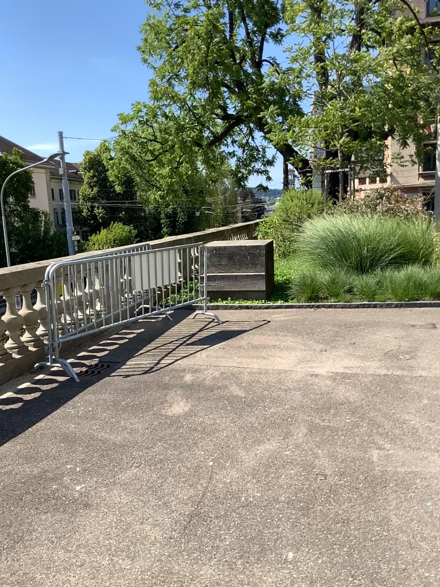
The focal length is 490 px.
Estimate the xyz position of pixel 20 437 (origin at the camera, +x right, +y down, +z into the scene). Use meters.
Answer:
(-1.44, 1.09, 3.54)

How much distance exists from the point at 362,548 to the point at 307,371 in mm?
2339

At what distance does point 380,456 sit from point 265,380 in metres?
1.53

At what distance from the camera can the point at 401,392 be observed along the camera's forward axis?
3822 millimetres

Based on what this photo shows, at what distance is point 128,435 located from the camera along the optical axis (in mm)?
3461

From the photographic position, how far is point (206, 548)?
87.9 inches

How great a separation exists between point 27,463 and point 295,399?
1999mm

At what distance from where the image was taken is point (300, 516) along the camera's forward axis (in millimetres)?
2420

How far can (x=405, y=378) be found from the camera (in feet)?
13.4

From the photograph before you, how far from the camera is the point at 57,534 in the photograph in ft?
7.87

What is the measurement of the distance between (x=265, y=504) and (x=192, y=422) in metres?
1.17

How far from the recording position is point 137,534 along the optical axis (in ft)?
7.75

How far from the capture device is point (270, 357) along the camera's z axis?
16.4 feet

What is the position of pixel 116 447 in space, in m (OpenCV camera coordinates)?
(-0.69, 1.09, 3.31)

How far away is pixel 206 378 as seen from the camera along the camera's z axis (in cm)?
455

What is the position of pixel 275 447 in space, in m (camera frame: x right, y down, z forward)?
(0.36, 1.03, 3.14)

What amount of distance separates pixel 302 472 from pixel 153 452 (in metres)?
0.99
